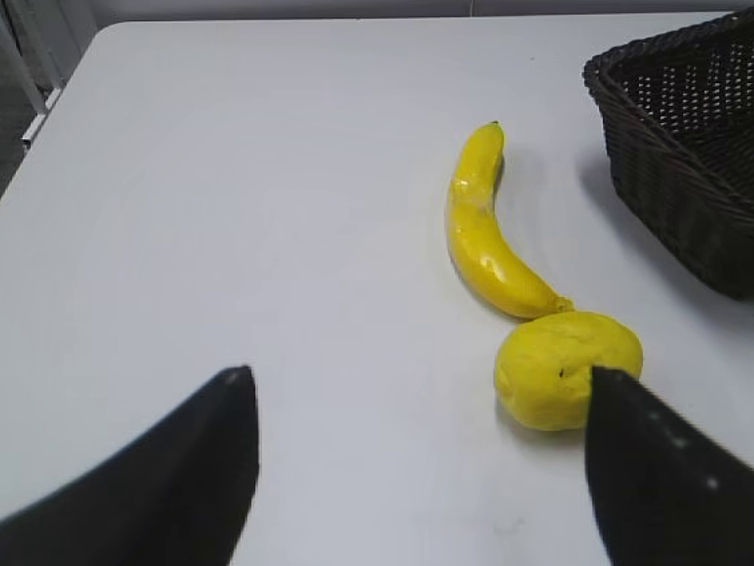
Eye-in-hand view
The gap from the gripper tips to the basket located at (675, 194) is around 13.4 inches.
